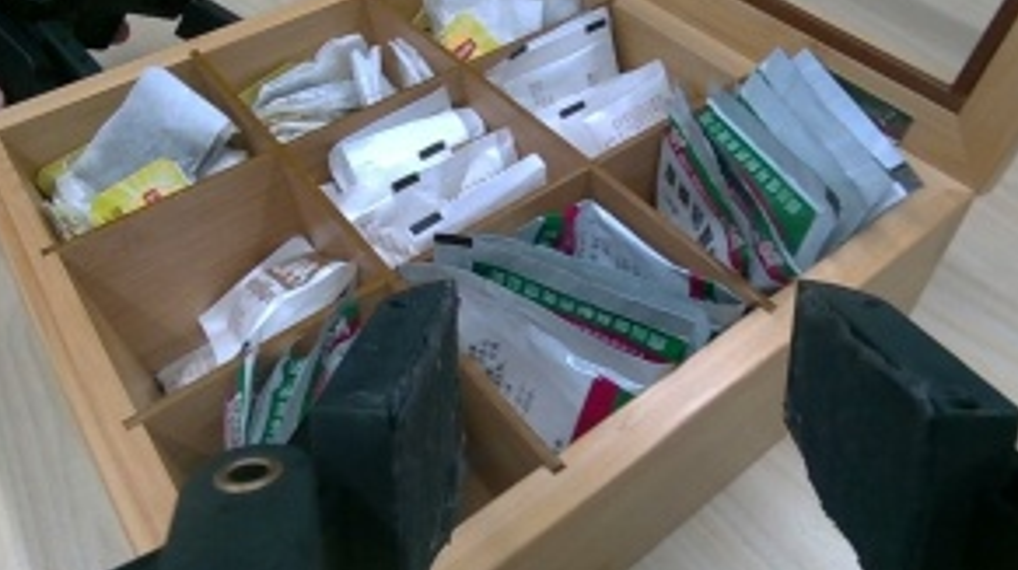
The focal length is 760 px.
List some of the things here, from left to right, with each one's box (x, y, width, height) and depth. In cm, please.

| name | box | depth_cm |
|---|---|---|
| white paper packet | [199, 234, 158, 130] | 22.2 |
| white paper packet | [329, 108, 157, 81] | 25.0 |
| white paper packet | [364, 154, 182, 112] | 23.5 |
| white paper packet | [486, 7, 133, 101] | 28.6 |
| white paper packet | [539, 59, 133, 98] | 27.6 |

